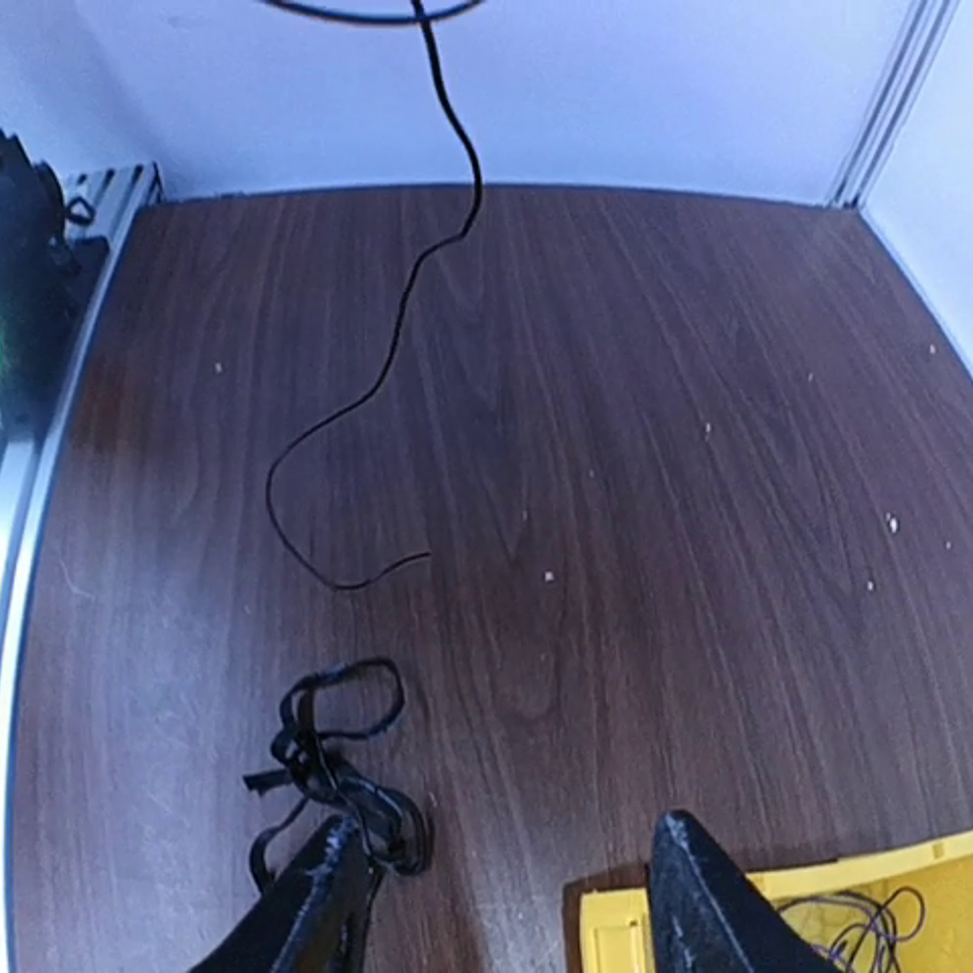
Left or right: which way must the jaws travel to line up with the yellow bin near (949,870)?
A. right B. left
A.
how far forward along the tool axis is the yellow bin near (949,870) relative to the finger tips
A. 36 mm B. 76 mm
B.
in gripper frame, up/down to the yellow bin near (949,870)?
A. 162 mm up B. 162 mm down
B.
